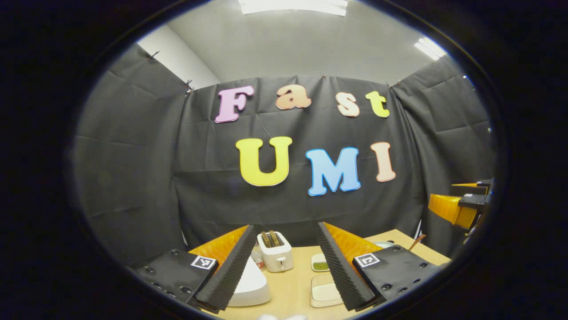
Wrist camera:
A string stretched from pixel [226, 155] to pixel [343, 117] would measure 87.1 centimeters.
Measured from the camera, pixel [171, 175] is 79.0 centimeters away.
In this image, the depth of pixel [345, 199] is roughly 84.5 centimeters.
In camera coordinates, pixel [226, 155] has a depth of 88.7 centimeters.
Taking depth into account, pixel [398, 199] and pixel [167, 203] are 171.9 centimeters apart.
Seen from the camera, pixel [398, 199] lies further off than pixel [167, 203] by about 12.3 centimeters.
